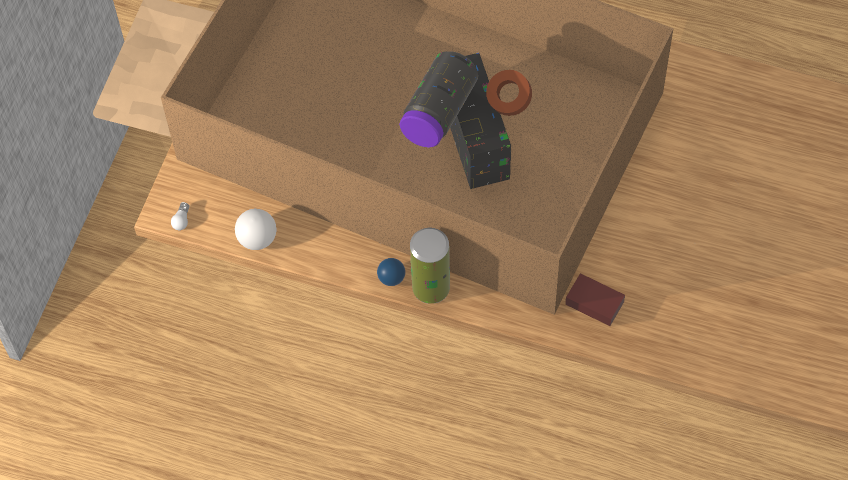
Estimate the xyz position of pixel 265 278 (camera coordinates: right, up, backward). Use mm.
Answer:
(-283, -69, -3524)

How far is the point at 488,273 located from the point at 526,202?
0.151 meters

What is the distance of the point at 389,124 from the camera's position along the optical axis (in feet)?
9.503

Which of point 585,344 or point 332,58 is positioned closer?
point 585,344

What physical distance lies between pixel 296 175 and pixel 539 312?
38.8 cm

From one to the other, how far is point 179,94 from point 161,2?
28.4 cm

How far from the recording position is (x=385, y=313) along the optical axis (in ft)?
11.437

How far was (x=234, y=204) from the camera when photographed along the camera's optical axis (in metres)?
2.842

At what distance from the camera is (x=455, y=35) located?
9.735ft

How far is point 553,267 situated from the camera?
8.622ft

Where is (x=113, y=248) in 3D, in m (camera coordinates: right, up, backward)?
(-0.559, -0.015, -3.558)

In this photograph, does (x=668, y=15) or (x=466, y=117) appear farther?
(x=668, y=15)

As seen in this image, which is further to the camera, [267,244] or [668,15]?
[668,15]

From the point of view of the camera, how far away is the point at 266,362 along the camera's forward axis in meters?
3.446

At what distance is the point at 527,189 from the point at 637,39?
265 millimetres

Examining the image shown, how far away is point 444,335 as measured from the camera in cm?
346.4

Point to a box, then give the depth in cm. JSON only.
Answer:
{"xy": [481, 135], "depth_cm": 277.1}

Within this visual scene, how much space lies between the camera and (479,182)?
9.290 ft
